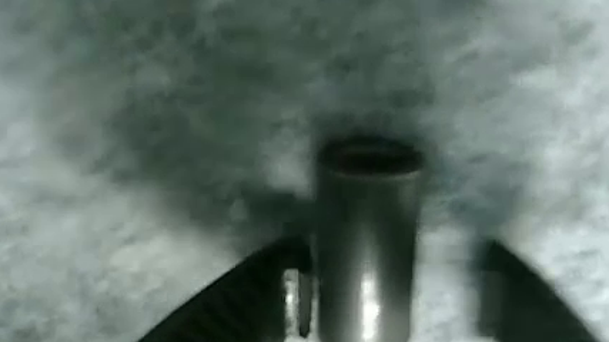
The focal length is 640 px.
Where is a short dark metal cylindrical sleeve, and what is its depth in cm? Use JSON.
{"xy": [367, 245], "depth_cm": 10.3}
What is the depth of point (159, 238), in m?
0.114
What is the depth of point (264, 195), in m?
0.113
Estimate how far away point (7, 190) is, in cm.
10.9
